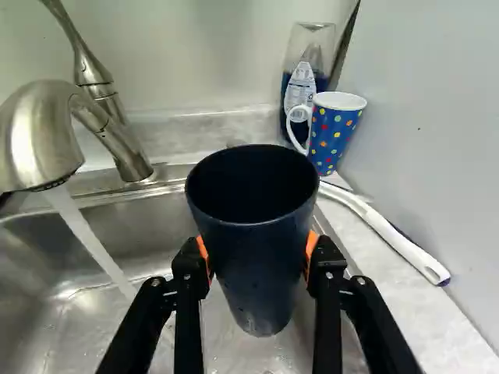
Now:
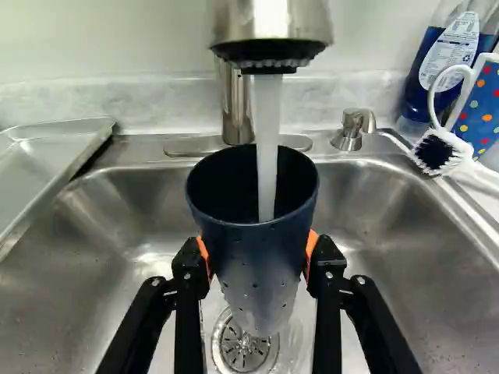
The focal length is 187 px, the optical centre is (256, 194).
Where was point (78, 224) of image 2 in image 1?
out of view
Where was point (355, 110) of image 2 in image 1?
[234, 142]
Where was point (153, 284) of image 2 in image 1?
on the gripper
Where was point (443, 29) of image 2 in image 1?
[290, 75]
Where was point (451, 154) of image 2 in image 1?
hidden
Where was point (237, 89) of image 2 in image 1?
[111, 144]
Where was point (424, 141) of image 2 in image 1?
hidden
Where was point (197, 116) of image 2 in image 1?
[100, 154]
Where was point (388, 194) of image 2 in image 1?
hidden
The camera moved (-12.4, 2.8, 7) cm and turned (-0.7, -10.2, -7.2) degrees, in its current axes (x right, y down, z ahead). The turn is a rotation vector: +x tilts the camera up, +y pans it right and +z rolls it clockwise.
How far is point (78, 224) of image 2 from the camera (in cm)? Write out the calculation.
Same point in image 1: out of view, so can't triangulate
Depth by eye ≈ 28.2 cm
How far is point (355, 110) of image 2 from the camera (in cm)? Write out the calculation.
Same point in image 1: (234, 142)
Lens distortion: small
With the camera's turn undone = (234, 142) rotated by (0.7, 10.2, 7.2) degrees = (274, 139)
Parallax in x = 274 − 355 = -81 px
Pixels from centre = 274 − 256 = 18 px
Depth = (focal length × move right − pixels from centre × move ahead) / parallax = (187 × (-12.4) − 18 × 7) / (-81) = (-2318.8 − 126) / (-81) = -2444.8 / (-81) = 30.2 cm
